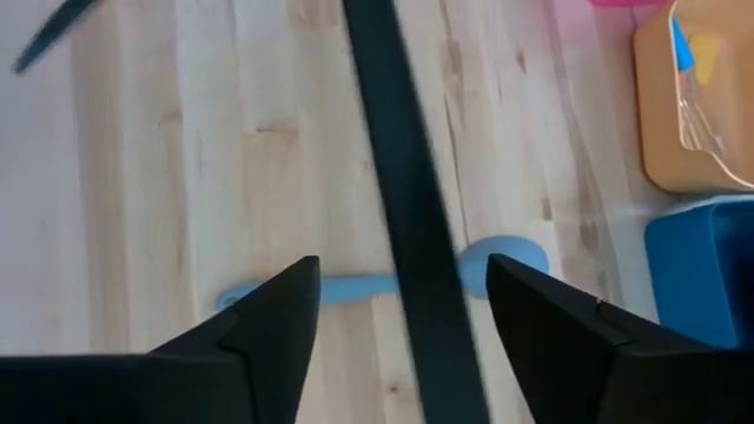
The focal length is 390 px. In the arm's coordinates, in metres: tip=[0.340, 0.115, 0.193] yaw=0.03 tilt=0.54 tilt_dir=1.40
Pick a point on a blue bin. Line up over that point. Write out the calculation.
Blue bin: at (700, 239)
Going straight down, the gripper lands at: (358, 275)
Gap right in the image ≈ 0.272 m
Gap up in the image ≈ 0.029 m
Image right, in the arm's axes = (cos(yaw), sin(yaw)) = (cos(0.03), sin(0.03)) = (1.000, 0.030)
Image up, in the arm's axes = (-sin(yaw), cos(yaw)) = (-0.030, 1.000)
Move = gap right × image right + gap up × image up = 0.272 × (1.000, 0.030) + 0.029 × (-0.030, 1.000) = (0.271, 0.037) m
New position = tip + move = (0.340, 0.115) + (0.271, 0.037) = (0.611, 0.152) m
Distance to move = √(0.271² + 0.037²) = 0.274 m
Lined up before the move (within 0.02 m)? 0.274 ≥ 0.02, so no
